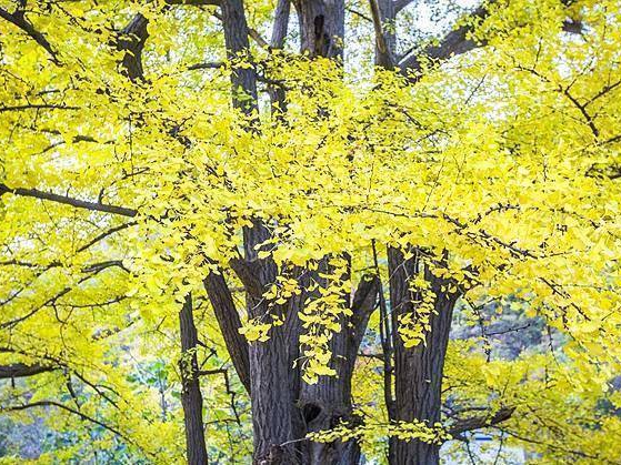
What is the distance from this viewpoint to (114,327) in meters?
7.26

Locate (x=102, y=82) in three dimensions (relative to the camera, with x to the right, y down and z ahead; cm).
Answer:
(-90, -65, 305)

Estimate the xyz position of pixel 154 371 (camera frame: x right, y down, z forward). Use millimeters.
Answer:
(-2517, 2249, 11383)

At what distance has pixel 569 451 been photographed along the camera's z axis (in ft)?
16.4

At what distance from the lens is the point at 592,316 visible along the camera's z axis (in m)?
2.05

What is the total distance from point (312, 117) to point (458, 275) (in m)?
1.58

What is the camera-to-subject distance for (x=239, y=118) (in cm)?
368

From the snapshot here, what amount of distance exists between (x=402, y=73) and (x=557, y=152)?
270cm

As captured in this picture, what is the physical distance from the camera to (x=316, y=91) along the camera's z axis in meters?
4.16

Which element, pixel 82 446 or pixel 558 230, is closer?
pixel 558 230

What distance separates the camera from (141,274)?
7.39 feet

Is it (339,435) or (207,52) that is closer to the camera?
(339,435)

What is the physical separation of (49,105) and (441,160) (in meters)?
1.82

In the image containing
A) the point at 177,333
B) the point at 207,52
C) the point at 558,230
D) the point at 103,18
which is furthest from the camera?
the point at 177,333

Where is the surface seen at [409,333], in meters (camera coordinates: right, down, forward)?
(0.42, 0.43, 2.98)

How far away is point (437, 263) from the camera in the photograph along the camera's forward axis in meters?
3.28

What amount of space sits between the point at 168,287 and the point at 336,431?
206cm

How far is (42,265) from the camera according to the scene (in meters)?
5.06

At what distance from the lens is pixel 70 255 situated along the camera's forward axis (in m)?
4.81

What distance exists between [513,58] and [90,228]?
3.97 m

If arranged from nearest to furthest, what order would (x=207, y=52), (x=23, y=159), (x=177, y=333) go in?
1. (x=23, y=159)
2. (x=207, y=52)
3. (x=177, y=333)

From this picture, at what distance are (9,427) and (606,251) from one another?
14.4m

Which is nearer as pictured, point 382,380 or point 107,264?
point 107,264
